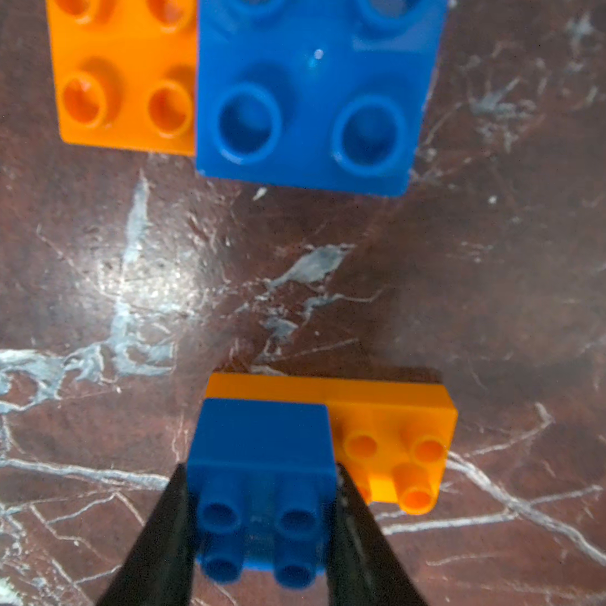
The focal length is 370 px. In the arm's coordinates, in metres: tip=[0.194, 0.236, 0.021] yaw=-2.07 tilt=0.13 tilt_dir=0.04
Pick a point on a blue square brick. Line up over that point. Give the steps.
Blue square brick: pixel (262, 437)
Going straight down, the gripper lands at: (260, 480)
Gap right in the picture ≈ 0.000 m
Gap up in the picture ≈ 0.017 m
Picture right, in the arm's axes = (cos(yaw), sin(yaw)) = (cos(-2.07), sin(-2.07)) = (-0.479, -0.878)
Picture up, in the arm's axes = (-sin(yaw), cos(yaw)) = (0.878, -0.479)
Move = gap right × picture right + gap up × picture up = 0.000 × (-0.479, -0.878) + 0.017 × (0.878, -0.479) = (0.015, -0.008) m
Goal = tip + move = (0.194, 0.236) + (0.015, -0.008) = (0.209, 0.228) m
Distance to move = √(0.015² + (-0.008)²) = 0.017 m
Lined up to begin with (within 0.02 m)? 0.017 < 0.02, so yes
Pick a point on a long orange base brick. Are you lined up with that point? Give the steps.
Long orange base brick: pixel (391, 419)
Going straight down, the gripper lands at: (260, 480)
Gap right in the picture ≈ 0.032 m
Gap up in the picture ≈ 0.014 m
Picture right, in the arm's axes = (cos(yaw), sin(yaw)) = (cos(-2.07), sin(-2.07)) = (-0.479, -0.878)
Picture up, in the arm's axes = (-sin(yaw), cos(yaw)) = (0.878, -0.479)
Move = gap right × picture right + gap up × picture up = 0.032 × (-0.479, -0.878) + 0.014 × (0.878, -0.479) = (-0.003, -0.035) m
Goal = tip + move = (0.194, 0.236) + (-0.003, -0.035) = (0.191, 0.201) m
Distance to move = √((-0.003)² + (-0.035)²) = 0.035 m
Lined up (within 0.02 m)? 0.035 ≥ 0.02, so no
